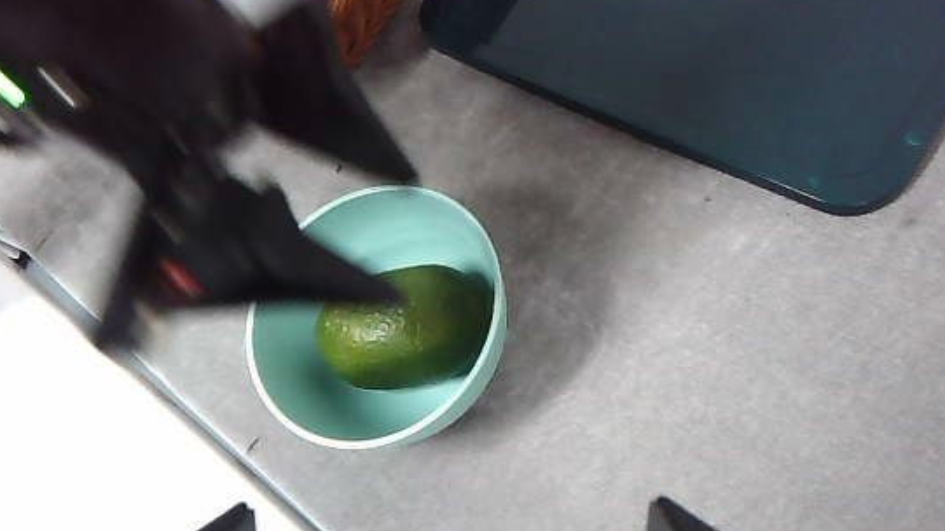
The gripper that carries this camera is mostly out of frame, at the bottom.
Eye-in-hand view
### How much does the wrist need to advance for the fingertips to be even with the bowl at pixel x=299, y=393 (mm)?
around 216 mm

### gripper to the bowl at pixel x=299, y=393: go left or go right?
left

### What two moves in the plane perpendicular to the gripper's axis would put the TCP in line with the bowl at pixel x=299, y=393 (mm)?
left: 68 mm and down: 80 mm

